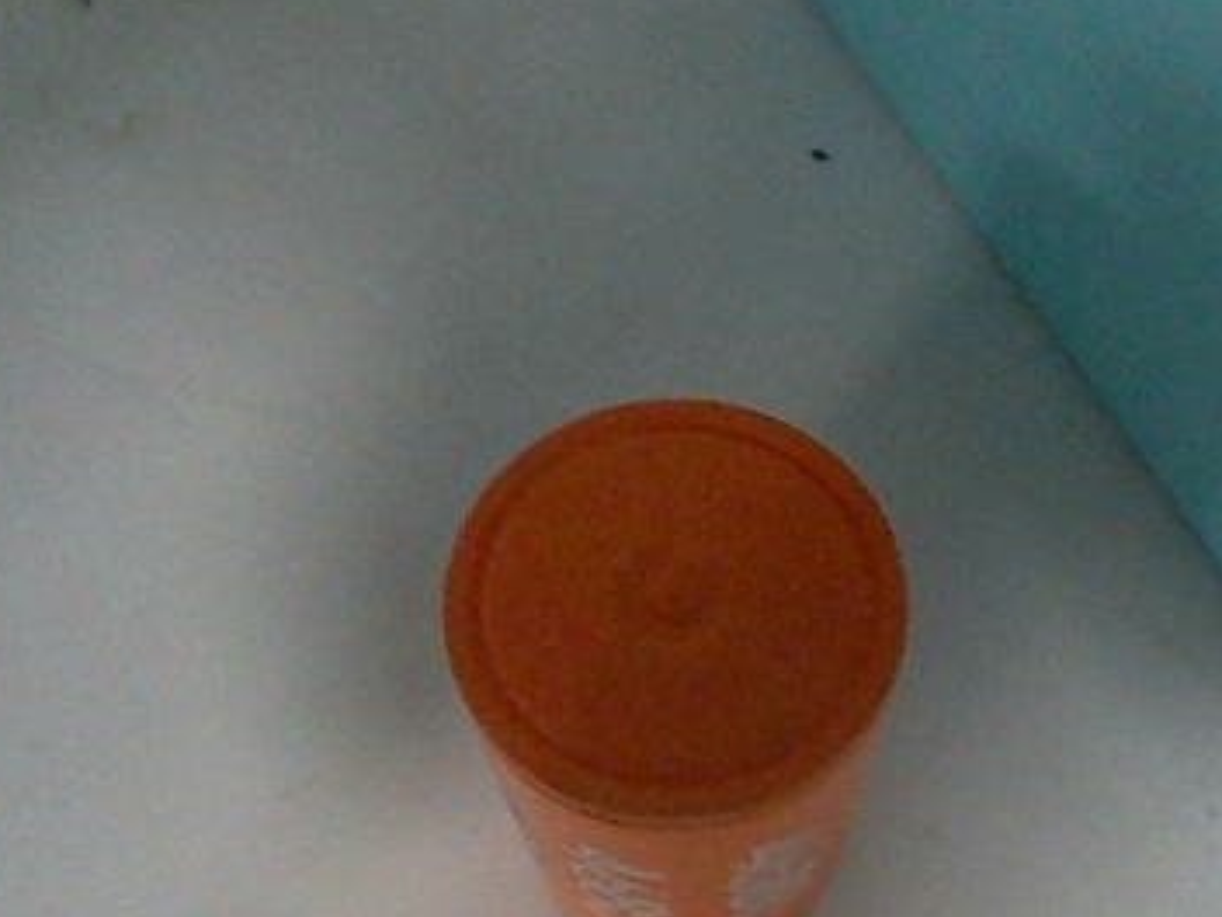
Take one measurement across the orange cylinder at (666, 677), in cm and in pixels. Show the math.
True size ≈ 4.3 cm
Edges: (447, 609), (868, 741)
Size in the image = √((868 − 447)² + (741 − 609)²) = 441 px
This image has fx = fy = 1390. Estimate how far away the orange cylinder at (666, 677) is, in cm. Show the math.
Distance = focal length × true size / size in the image = 1390 × 4.3 / 441 = 13.6 cm
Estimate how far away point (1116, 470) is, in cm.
23.1
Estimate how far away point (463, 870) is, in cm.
20.5
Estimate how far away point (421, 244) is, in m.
0.252
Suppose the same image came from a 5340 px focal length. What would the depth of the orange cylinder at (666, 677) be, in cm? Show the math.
Distance = focal length × true size / size in the image = 5340 × 4.3 / 441 = 52.1 cm
